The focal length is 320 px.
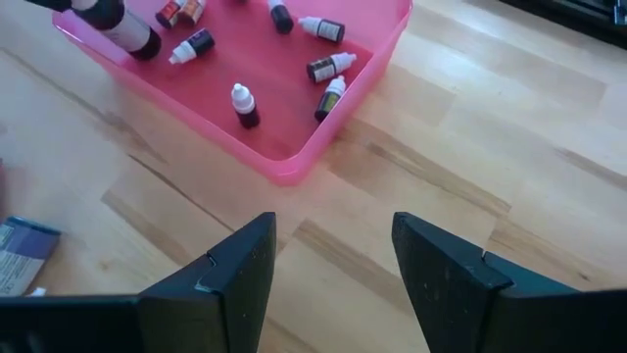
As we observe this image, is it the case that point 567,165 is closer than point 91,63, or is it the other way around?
point 567,165

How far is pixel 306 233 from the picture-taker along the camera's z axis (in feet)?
0.829

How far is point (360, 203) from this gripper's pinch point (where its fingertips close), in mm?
155

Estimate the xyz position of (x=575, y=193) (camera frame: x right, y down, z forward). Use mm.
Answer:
(214, 14, 257)

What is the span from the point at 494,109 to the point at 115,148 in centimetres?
35.0

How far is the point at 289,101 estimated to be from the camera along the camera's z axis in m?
0.302

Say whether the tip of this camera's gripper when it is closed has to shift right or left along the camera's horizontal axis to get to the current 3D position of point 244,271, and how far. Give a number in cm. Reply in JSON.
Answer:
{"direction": "left", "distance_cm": 2.5}

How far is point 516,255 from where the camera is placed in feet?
0.786

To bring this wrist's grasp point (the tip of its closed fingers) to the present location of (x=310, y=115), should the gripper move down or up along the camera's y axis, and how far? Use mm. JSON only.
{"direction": "up", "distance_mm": 75}

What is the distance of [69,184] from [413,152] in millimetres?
303

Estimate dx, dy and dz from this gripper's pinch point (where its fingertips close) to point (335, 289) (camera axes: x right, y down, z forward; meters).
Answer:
(0.006, 0.064, 0.126)

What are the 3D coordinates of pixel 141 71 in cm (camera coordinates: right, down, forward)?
(-17.5, -10.8, 32.4)

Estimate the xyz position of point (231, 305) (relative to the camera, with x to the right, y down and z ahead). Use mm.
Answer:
(-16, 25, 61)

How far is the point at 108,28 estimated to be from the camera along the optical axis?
26.9 cm

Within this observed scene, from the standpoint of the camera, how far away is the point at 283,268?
24.3 centimetres

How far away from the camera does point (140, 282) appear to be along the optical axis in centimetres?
24.2

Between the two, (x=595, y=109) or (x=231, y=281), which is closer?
(x=231, y=281)

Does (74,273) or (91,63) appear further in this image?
(91,63)

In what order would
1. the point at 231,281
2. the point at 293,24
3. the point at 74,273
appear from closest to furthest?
the point at 231,281, the point at 74,273, the point at 293,24

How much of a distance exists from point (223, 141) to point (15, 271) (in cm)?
17.4

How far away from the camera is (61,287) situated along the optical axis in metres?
0.243

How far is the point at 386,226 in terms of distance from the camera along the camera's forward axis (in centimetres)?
25.3

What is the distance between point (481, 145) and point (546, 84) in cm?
9.8

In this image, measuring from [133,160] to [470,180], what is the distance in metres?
0.294

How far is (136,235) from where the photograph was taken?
0.843 feet

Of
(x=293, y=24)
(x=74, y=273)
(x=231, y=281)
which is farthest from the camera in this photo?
(x=293, y=24)

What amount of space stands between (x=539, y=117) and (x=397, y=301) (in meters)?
0.212
